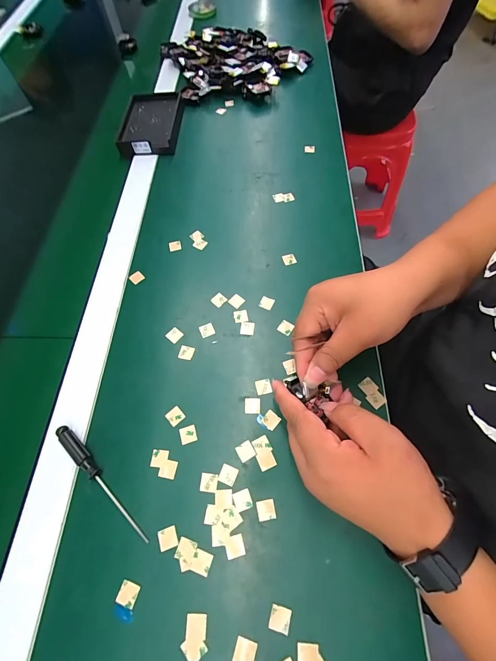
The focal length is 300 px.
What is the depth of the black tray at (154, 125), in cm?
50.9
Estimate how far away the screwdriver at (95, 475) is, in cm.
27.4
